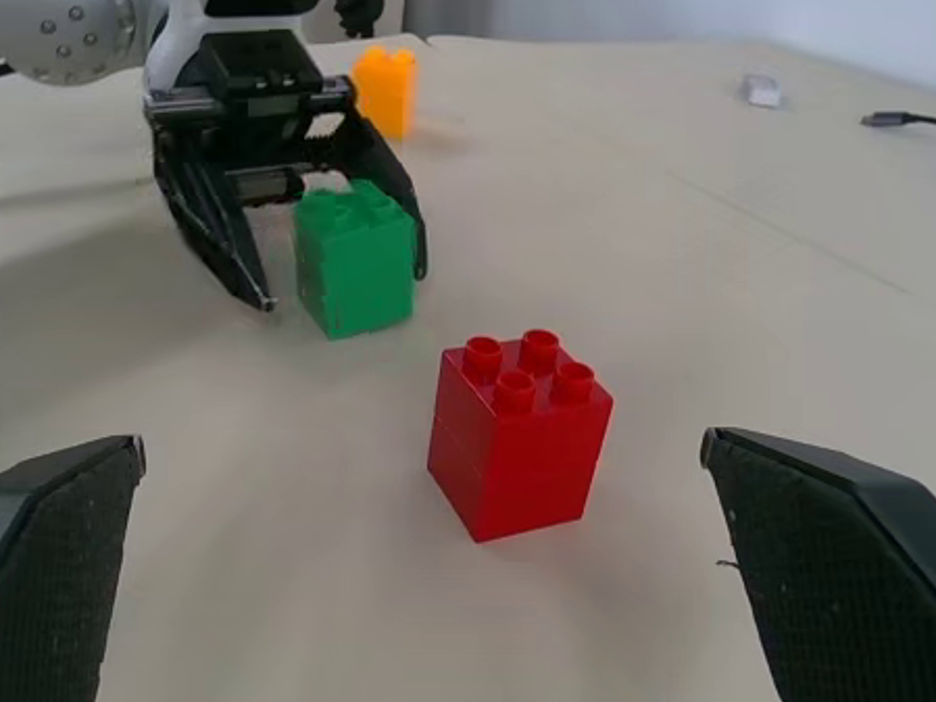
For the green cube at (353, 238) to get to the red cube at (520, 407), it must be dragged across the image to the right.
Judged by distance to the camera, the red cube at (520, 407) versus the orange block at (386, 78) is closer.
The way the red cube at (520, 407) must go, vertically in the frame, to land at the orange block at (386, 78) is up.
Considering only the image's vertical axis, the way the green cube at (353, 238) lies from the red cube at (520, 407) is up.
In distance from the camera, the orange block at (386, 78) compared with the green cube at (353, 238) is farther.
